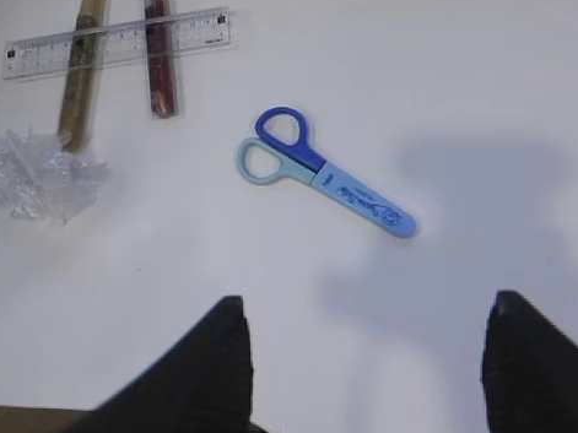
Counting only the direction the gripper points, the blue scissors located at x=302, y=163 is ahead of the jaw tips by 24 cm.
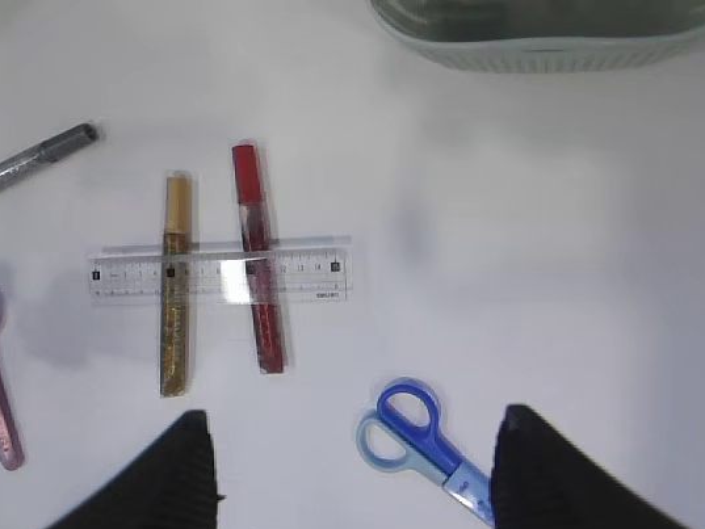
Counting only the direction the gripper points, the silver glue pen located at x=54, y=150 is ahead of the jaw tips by 30 cm.
